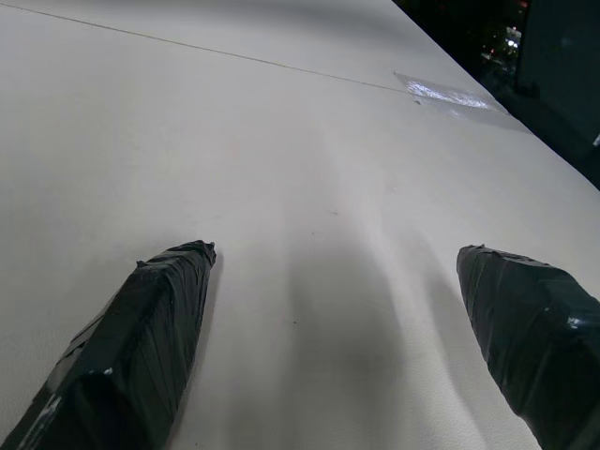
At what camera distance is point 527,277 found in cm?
7.2

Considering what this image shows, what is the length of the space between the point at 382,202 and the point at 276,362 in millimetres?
92

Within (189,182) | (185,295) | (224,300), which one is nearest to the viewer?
(185,295)

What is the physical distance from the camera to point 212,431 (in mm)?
82

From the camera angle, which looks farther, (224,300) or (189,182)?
(189,182)

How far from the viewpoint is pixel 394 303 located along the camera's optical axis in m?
0.12

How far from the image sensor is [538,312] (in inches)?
2.61

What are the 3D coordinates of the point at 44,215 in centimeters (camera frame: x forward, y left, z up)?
(11.2, 7.7, 0.3)

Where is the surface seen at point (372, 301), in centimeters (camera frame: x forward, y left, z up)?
(12.1, -2.6, -2.5)

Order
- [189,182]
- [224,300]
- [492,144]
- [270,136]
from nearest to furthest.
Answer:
1. [224,300]
2. [189,182]
3. [270,136]
4. [492,144]

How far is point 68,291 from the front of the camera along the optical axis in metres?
0.10

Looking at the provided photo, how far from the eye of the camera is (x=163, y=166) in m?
0.14

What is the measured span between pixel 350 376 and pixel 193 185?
0.09m

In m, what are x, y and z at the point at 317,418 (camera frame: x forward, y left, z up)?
(0.090, -0.006, -0.048)

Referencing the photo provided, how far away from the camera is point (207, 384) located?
0.292ft

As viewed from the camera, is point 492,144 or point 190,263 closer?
point 190,263

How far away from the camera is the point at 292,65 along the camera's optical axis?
0.847 feet

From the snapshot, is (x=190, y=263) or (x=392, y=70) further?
(x=392, y=70)

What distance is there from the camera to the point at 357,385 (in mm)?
99

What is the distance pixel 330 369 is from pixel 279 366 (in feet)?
0.05

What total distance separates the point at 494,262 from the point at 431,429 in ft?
0.15

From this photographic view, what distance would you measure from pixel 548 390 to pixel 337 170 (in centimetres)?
12.6
